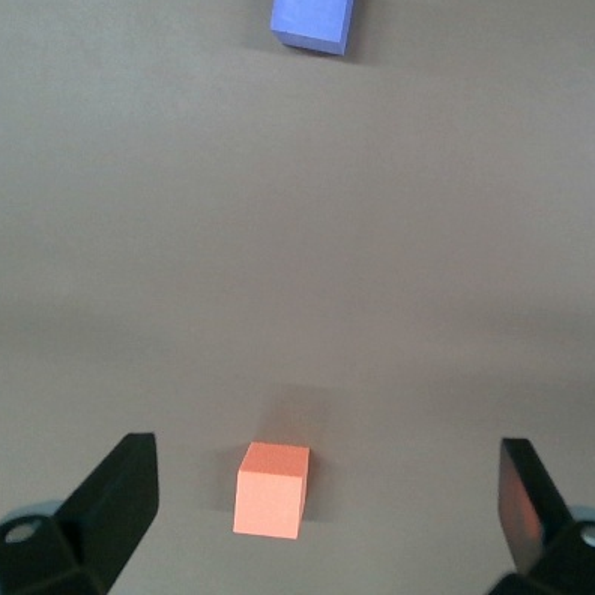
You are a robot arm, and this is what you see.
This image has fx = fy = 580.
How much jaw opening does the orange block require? about 6.3 cm
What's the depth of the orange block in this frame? about 54.0 cm
